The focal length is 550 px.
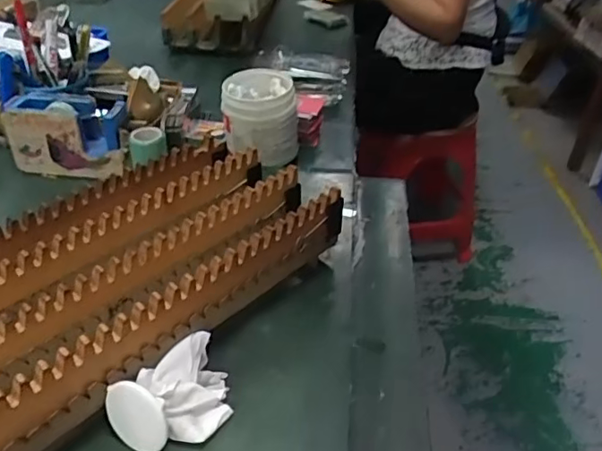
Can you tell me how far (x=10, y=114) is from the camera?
2.033ft

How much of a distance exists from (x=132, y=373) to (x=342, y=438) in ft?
0.52

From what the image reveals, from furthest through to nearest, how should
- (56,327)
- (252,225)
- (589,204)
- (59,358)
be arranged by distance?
(589,204) → (252,225) → (56,327) → (59,358)

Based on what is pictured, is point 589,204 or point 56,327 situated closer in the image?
point 56,327

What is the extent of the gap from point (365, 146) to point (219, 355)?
1.06 meters

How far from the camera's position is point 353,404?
424mm

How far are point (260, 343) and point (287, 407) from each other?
0.06m

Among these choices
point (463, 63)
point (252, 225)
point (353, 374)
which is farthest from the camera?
point (463, 63)

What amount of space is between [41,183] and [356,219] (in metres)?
0.38

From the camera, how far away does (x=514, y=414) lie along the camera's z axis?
4.259 ft

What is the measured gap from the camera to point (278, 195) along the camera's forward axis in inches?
21.03

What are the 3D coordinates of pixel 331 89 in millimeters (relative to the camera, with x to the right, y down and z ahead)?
(51, -225, 909)

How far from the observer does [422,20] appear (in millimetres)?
1364

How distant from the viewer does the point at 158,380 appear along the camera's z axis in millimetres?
385

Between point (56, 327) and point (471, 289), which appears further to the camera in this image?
point (471, 289)

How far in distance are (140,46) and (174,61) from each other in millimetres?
69

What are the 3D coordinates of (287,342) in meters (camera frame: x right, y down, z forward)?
(-0.012, 0.099, 0.465)

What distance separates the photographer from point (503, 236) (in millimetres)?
1858

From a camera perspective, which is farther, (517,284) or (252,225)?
(517,284)

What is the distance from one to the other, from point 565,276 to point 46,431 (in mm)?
1672

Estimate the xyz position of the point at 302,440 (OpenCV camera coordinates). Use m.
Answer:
(0.001, 0.156, 0.395)

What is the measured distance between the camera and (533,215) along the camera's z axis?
1969 millimetres

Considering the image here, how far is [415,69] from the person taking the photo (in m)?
1.36
